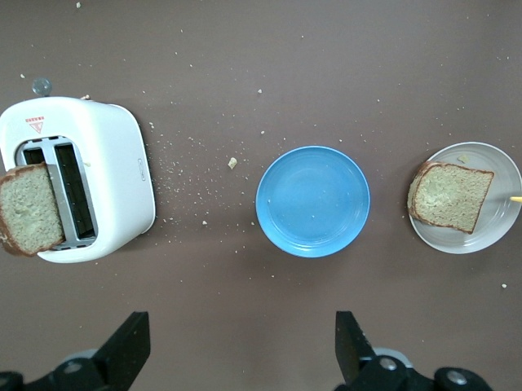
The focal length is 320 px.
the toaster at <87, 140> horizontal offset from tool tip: 0.215 m to the left.
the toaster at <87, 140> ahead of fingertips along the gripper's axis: 0.246 m.
